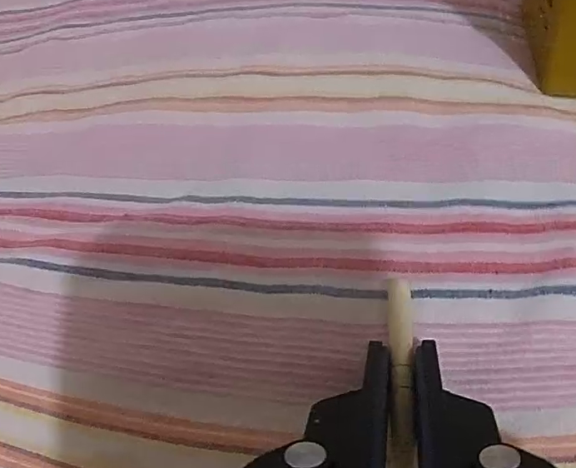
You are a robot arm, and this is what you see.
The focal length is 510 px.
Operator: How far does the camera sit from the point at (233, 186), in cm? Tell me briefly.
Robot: The point at (233, 186) sits 16.8 cm from the camera.
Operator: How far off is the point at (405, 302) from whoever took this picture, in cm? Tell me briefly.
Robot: Seen from the camera, the point at (405, 302) lies at a depth of 13.1 cm.
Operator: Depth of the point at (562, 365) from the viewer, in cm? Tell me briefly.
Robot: The distance between the lens and the point at (562, 365) is 11.4 cm.
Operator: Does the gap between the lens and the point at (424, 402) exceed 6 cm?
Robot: Yes.
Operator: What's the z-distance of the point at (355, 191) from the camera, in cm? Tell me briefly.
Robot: In camera coordinates, the point at (355, 191) has a depth of 15.9 cm.
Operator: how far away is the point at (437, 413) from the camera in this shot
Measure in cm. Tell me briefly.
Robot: The point at (437, 413) has a depth from the camera of 8.9 cm.
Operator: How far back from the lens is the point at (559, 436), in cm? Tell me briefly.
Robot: The range from the camera to the point at (559, 436) is 10.5 cm.
